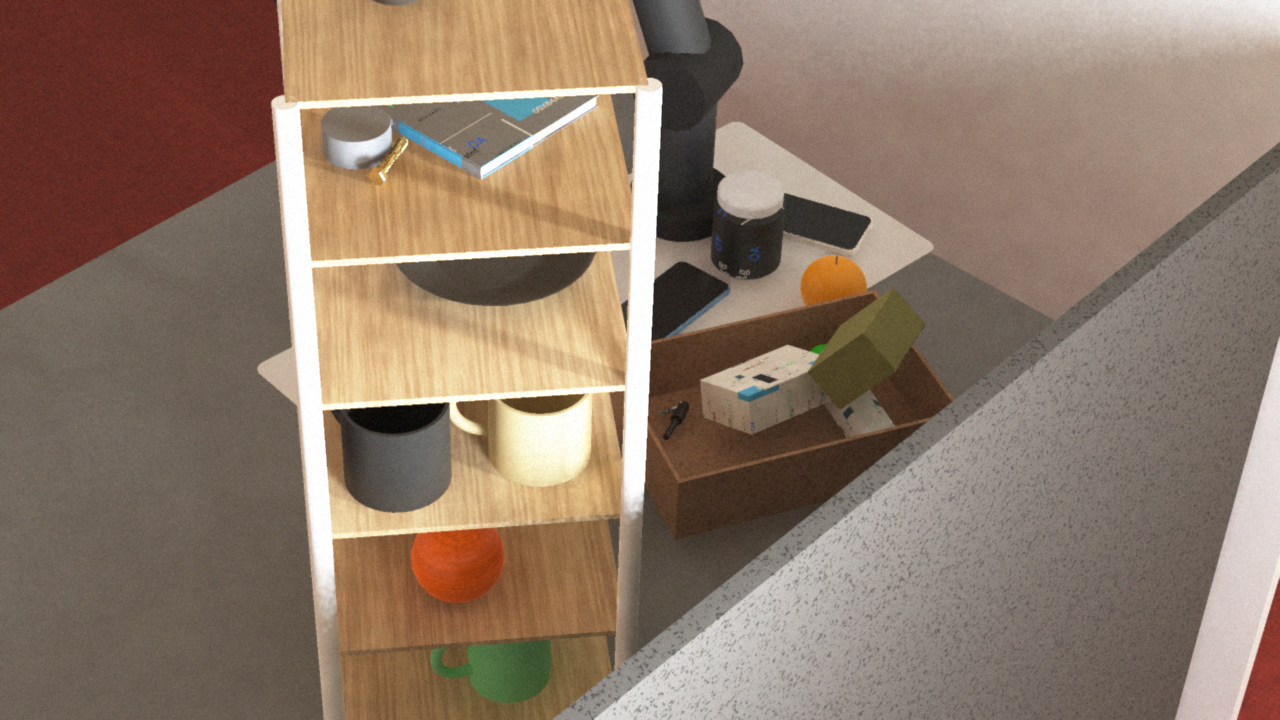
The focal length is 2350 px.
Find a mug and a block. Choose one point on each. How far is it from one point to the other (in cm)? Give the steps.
Mug: pixel (396, 458), depth ≈ 183.1 cm
Block: pixel (867, 348), depth ≈ 224.8 cm
Gap in the image plane ≈ 41.7 cm
Depth gap = 224.8 - 183.1 = 41.7 cm
Distance = √(gap in the image plane² + depth gap²) = √(41.7² + 41.7²) = 59.0 cm
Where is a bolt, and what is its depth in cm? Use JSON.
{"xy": [387, 162], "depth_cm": 174.8}
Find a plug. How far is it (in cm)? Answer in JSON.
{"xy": [677, 418], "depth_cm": 235.6}
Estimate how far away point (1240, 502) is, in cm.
272.5
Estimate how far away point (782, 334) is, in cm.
241.3
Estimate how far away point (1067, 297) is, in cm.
276.0
